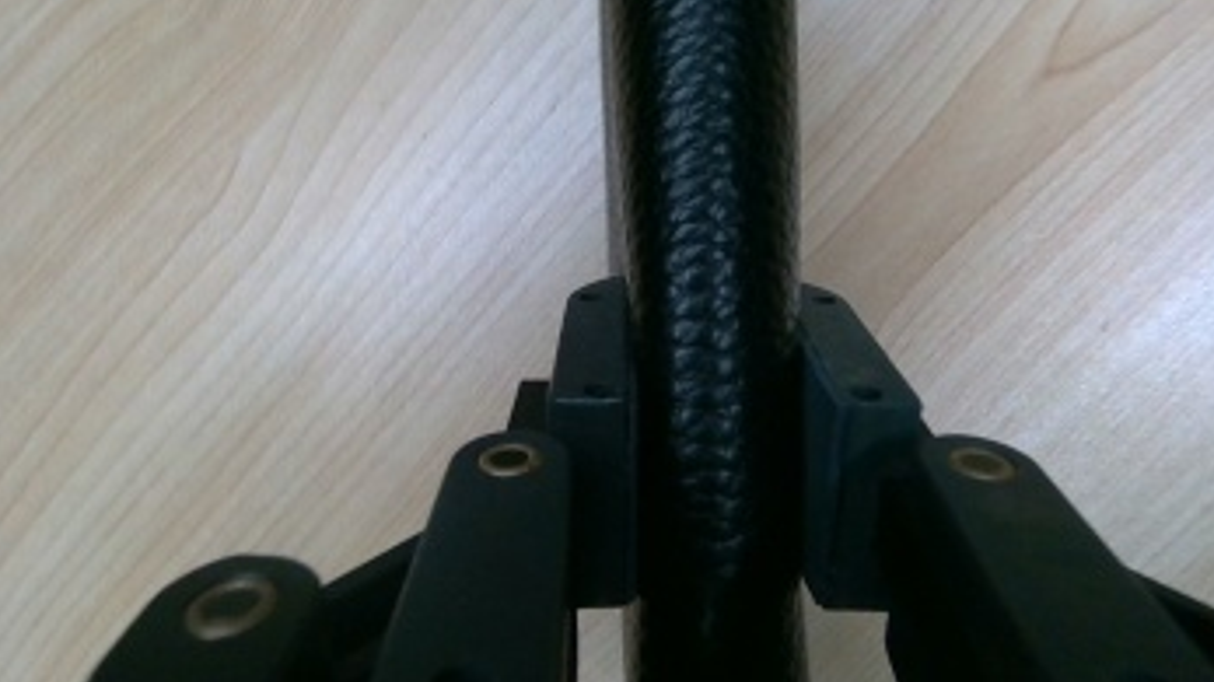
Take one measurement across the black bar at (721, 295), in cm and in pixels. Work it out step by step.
Actual span: about 1.9 cm
Edge pixels: (632, 299), (796, 293)
Span in pixels = sqrt((796 - 632)^2 + (299 - 293)^2) = 164 px
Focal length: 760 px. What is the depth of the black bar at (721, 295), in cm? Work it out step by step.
Depth = focal length * actual span / span in pixels = 760 * 1.9 / 164 = 8.8 cm
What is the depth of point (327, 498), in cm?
18.2
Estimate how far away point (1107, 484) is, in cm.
15.0
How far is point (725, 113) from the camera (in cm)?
8.6
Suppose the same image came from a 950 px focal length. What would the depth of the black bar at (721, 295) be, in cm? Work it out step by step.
Depth = focal length * actual span / span in pixels = 950 * 1.9 / 164 = 11.0 cm
